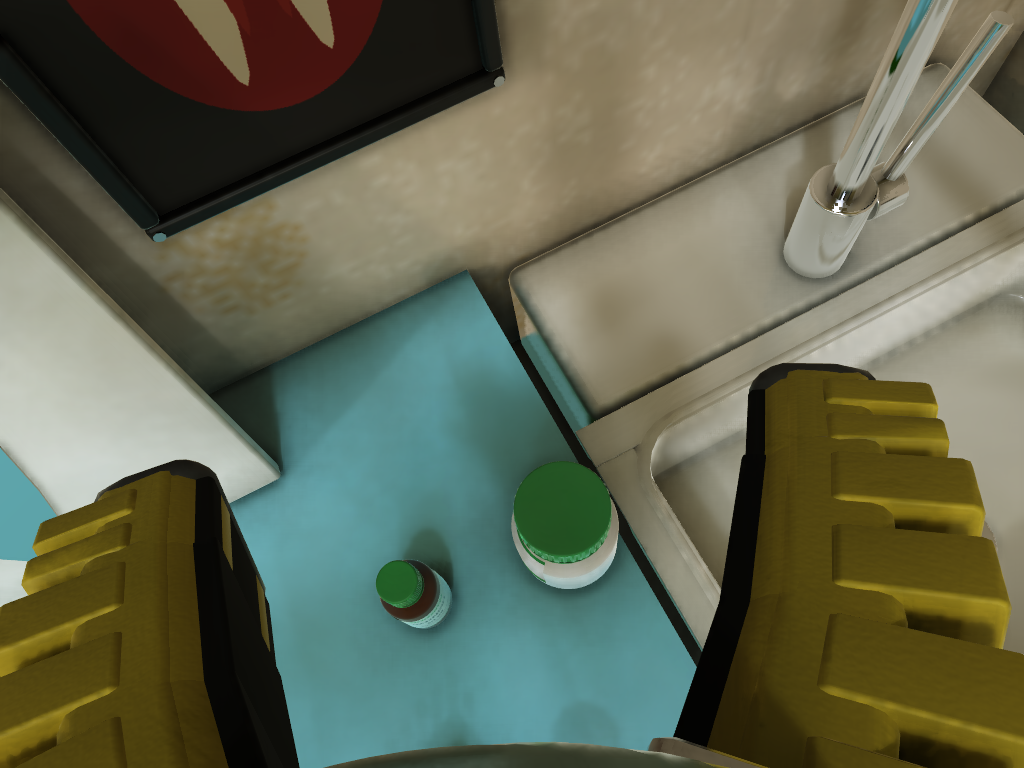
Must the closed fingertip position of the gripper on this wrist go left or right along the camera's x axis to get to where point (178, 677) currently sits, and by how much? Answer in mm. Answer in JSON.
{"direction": "left", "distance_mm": 31}

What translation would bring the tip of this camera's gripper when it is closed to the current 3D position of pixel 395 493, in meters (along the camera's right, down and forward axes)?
(-0.068, 0.045, 0.327)

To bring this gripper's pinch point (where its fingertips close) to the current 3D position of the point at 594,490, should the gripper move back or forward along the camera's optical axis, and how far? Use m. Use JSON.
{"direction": "forward", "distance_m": 0.238}

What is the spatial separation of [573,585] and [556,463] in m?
0.077

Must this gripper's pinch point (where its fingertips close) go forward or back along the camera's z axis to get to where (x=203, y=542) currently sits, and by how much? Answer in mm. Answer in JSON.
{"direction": "back", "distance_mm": 18}

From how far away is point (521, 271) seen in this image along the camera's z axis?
0.521m

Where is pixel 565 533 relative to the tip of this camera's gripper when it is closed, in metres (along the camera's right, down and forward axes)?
(0.029, 0.050, 0.231)

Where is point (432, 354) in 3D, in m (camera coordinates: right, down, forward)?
(-0.052, -0.019, 0.480)

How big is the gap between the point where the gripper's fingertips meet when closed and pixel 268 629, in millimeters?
41

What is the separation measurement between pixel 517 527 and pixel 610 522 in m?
0.045

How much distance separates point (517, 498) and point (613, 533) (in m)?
0.056

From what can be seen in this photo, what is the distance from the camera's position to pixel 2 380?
31.6cm

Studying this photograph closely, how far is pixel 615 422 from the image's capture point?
0.464m

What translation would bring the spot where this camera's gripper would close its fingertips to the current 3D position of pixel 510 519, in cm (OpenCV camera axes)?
(0.2, 5.8, 31.3)

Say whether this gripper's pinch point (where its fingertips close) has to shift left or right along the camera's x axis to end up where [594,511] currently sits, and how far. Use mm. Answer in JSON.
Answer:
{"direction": "right", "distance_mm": 43}

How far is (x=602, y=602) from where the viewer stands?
1.329 ft

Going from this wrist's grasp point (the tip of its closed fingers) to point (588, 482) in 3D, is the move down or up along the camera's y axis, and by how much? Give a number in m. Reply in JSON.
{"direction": "down", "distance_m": 0.027}

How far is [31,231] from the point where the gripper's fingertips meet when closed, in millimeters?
252

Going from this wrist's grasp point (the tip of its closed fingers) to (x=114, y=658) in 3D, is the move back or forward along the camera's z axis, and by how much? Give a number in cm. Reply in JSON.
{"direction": "back", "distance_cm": 3.8}

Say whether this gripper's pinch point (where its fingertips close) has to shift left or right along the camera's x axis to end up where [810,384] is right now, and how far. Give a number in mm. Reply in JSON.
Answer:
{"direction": "right", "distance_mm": 46}
